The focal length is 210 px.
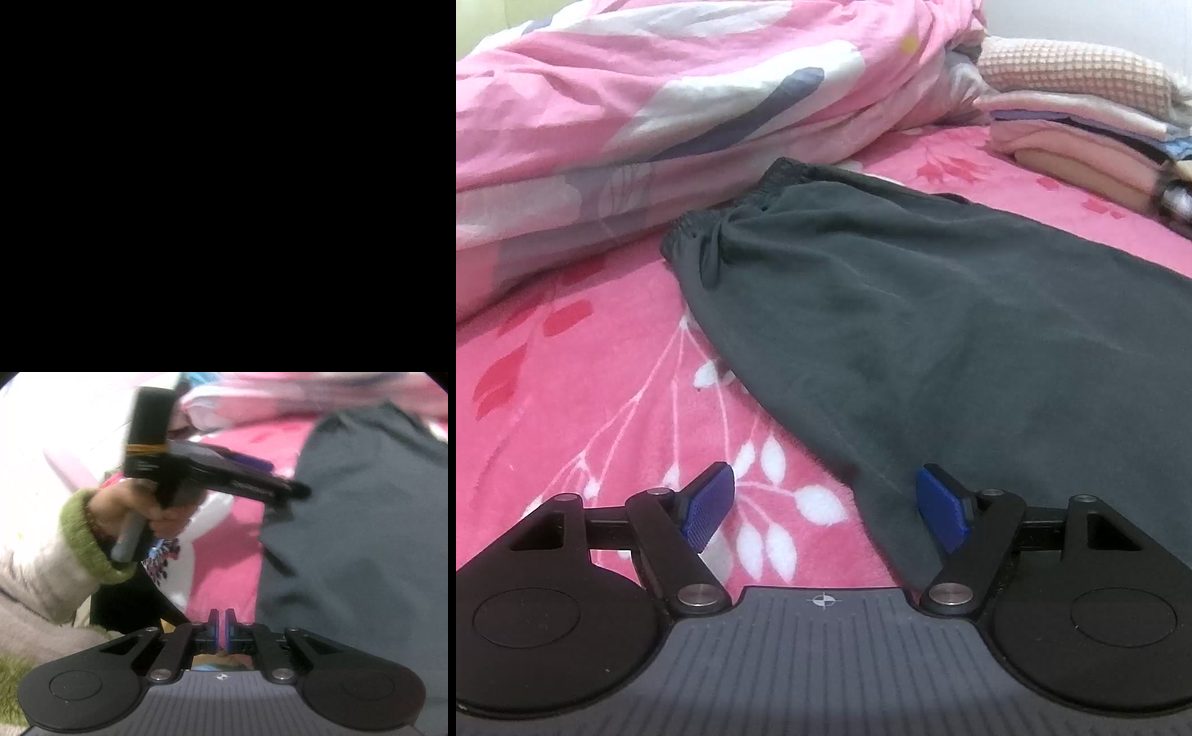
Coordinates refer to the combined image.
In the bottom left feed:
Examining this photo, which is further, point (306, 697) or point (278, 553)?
point (278, 553)

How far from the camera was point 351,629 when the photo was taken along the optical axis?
0.116 m

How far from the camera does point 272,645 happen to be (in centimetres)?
7.6

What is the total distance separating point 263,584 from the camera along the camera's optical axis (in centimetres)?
17.6

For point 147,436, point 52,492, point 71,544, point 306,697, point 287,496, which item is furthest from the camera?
point 52,492

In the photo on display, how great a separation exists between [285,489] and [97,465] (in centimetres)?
113.7

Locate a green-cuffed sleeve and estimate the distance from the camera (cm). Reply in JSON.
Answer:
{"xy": [81, 540], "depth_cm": 20.6}

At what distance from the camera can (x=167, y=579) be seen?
270 millimetres

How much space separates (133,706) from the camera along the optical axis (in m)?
0.040

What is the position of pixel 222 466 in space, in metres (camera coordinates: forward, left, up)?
(0.152, 0.000, 0.077)

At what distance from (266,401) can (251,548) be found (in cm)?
44.9

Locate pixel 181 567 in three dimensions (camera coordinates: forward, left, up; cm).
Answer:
(25.8, 5.2, -0.3)

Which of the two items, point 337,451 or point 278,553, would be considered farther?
point 337,451

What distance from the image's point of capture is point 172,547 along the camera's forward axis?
281 mm

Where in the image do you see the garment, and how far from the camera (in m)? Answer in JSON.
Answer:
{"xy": [364, 526], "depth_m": 0.149}

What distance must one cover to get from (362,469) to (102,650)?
275mm

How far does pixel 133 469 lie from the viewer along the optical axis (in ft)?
0.476

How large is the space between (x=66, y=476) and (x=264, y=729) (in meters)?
1.243

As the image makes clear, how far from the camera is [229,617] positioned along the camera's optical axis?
0.375ft
